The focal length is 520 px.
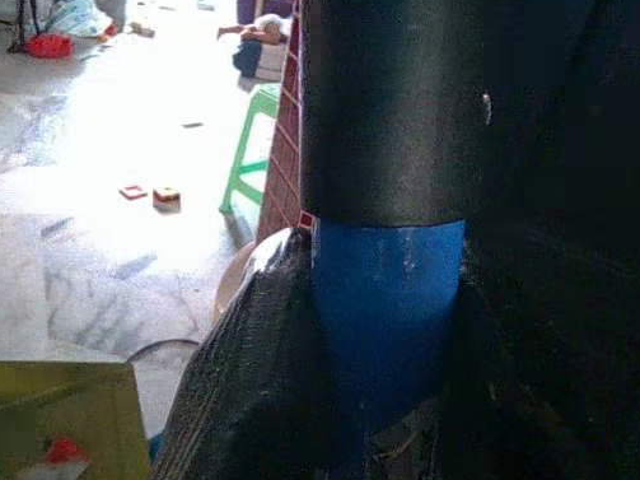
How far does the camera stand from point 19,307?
1.093 m

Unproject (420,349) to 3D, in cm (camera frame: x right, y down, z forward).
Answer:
(1.4, 1.5, 7.2)

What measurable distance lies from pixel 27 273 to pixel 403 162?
131.7cm

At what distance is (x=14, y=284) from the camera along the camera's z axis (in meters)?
1.148

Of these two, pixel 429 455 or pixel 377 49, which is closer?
pixel 377 49

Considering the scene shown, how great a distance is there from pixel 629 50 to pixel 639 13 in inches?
1.20

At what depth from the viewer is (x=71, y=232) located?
134.9 centimetres

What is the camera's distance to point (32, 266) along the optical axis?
1207 mm

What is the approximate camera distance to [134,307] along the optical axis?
3.793 feet

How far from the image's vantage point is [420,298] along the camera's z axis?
0.069 metres

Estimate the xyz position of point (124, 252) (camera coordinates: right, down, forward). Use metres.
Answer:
(-0.497, 0.031, 1.317)

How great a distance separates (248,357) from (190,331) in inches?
43.86

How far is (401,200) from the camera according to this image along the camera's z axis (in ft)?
0.207

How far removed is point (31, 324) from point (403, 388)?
45.89 inches

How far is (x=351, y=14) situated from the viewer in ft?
0.195

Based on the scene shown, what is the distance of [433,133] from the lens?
62 mm

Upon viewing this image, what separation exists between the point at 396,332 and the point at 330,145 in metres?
0.027

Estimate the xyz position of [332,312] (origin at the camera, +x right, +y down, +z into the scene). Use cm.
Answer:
(0.2, 1.0, 7.1)
